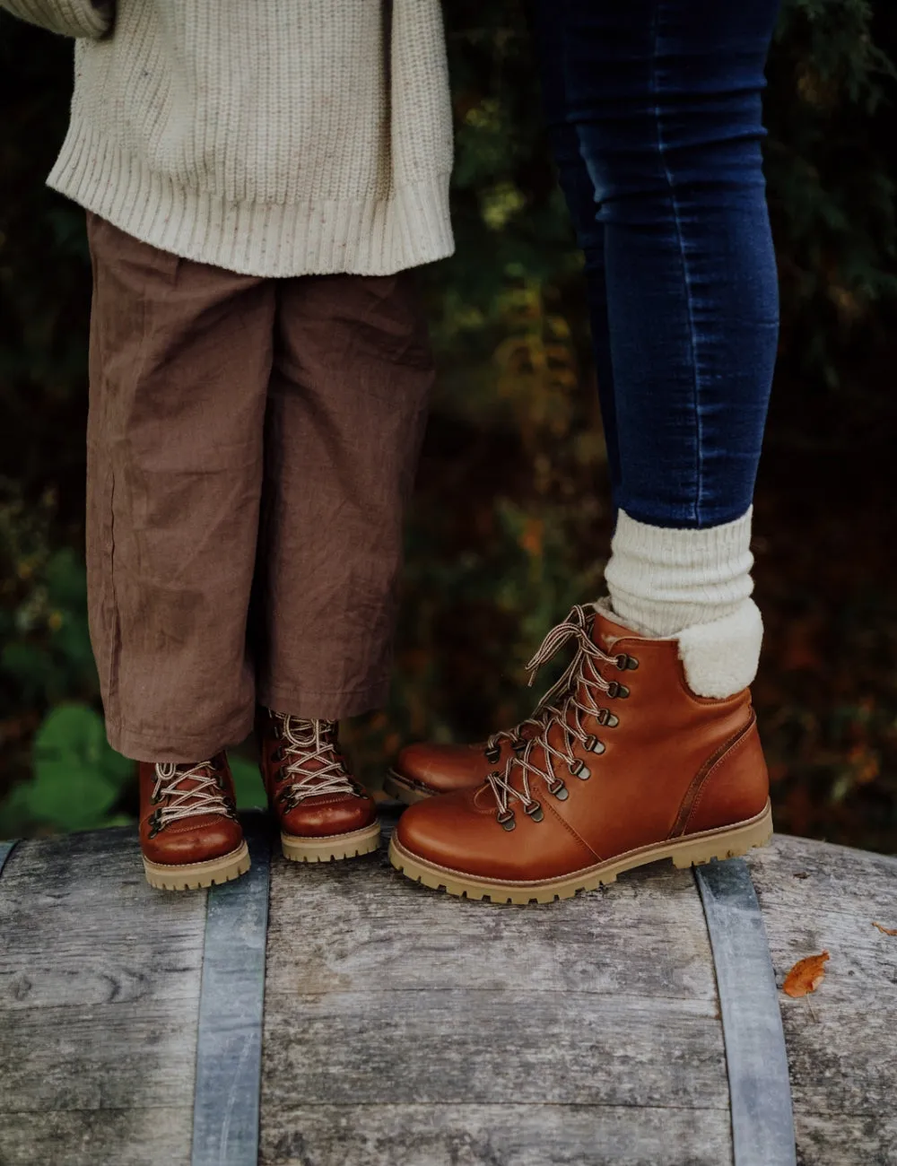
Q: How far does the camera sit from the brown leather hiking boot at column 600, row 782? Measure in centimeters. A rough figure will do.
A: 136
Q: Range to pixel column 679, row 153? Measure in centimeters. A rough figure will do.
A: 122
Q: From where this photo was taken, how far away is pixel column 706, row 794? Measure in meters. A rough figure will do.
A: 1.38
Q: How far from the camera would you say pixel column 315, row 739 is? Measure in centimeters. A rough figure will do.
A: 146
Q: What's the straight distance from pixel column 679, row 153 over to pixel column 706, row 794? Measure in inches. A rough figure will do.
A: 19
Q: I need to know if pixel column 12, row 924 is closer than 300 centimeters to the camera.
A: yes
